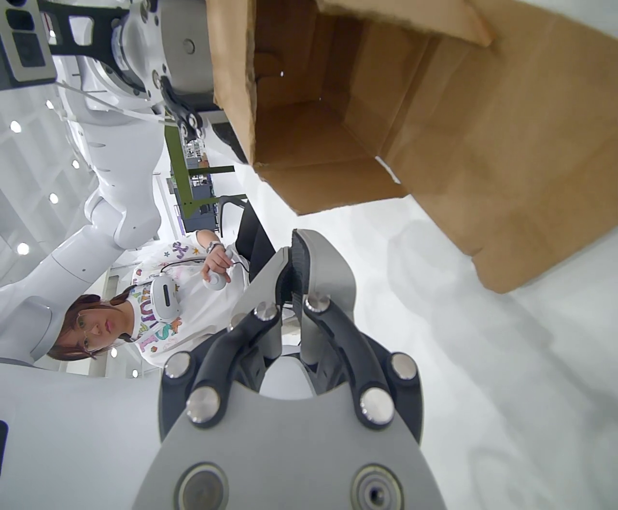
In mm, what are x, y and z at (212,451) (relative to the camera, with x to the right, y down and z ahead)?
(-21, 49, 48)

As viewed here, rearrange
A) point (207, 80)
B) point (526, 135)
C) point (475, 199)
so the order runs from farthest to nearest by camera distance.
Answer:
point (207, 80) > point (475, 199) > point (526, 135)

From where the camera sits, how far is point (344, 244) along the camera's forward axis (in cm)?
20.8

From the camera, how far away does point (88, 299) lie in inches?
25.65

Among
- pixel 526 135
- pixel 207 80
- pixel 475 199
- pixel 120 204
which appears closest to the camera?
pixel 526 135

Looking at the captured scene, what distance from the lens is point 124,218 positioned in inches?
15.22

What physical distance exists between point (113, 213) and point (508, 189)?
0.515m

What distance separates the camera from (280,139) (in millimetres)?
140

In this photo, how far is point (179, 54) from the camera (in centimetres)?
14.2

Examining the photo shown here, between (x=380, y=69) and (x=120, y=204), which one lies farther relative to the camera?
(x=120, y=204)

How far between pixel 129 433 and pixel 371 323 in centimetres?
37.5

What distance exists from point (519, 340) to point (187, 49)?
242 millimetres

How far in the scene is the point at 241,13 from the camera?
0.077 m

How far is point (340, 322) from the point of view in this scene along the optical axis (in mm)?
79

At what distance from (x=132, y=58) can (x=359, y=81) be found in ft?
0.524

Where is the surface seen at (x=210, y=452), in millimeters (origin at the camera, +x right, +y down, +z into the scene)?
(-22, 49, 48)

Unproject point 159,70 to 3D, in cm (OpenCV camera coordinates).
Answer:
(-9.8, -11.1, 14.7)

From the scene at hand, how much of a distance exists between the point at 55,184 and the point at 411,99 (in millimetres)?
5771

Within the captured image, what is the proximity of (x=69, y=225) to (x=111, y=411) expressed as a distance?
5.488 m

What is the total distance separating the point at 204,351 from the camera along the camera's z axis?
0.235 ft

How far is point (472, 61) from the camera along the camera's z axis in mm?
84

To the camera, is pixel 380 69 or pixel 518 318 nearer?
pixel 518 318

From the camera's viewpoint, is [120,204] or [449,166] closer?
[449,166]
